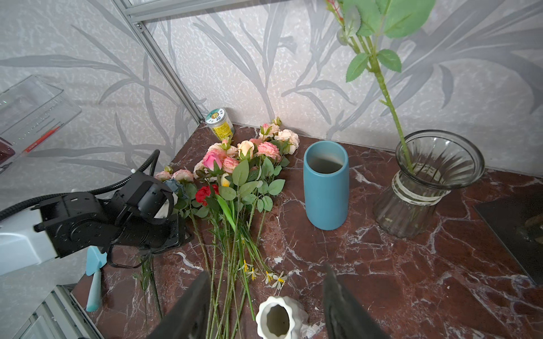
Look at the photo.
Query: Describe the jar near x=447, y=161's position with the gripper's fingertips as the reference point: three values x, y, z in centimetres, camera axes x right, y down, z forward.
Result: (28.3, -6.4, 20.0)
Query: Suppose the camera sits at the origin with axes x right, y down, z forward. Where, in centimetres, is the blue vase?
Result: (11.2, -2.4, 35.3)
